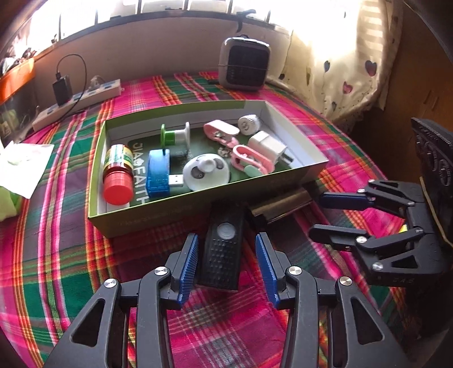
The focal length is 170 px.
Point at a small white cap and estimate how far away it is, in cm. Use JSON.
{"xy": [248, 124], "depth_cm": 21.9}
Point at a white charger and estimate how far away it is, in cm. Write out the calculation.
Position in the image: (267, 147)
Opposite edges: (252, 135), (291, 162)
Span in pixels = sqrt((291 - 252)^2 + (162 - 135)^2) = 47 px
Physical span ≈ 5.7 cm
Depth = focal length * physical span / span in pixels = 170 * 5.7 / 47 = 20.6 cm
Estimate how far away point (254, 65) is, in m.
0.317
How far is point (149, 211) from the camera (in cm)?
11.6
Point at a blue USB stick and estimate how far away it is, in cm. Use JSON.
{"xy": [159, 173], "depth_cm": 15.2}
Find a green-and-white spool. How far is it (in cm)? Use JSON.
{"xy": [175, 137], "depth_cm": 17.6}
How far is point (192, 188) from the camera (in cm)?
15.5
